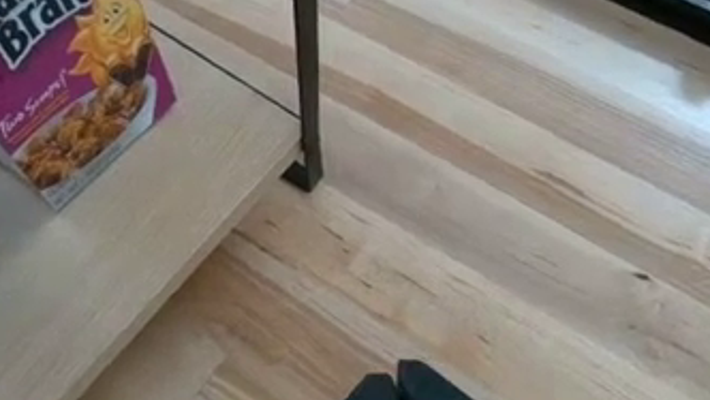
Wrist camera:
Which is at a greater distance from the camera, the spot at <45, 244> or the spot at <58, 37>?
spot at <45, 244>
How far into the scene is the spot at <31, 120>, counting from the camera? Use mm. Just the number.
246
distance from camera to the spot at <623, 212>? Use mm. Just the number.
340
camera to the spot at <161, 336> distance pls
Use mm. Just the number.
306
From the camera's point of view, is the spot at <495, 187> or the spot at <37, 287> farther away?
spot at <495, 187>
